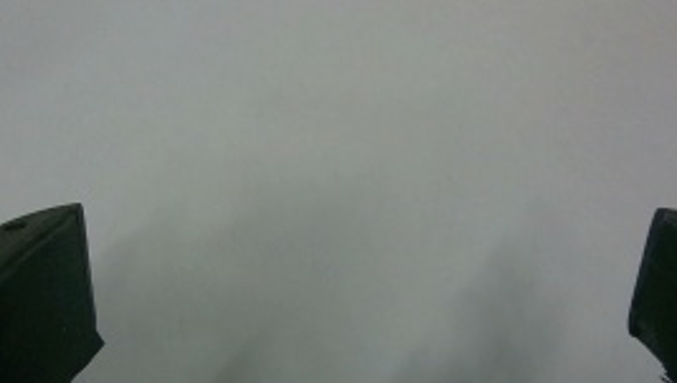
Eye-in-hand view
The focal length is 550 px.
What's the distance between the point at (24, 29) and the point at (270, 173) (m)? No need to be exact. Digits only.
0.10
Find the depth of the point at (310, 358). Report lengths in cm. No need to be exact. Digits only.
13
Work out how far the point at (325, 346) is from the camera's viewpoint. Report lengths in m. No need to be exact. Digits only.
0.13
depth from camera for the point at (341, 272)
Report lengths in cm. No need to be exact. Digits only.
14
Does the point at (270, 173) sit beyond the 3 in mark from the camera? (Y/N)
Y
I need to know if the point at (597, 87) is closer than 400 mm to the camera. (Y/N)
Y
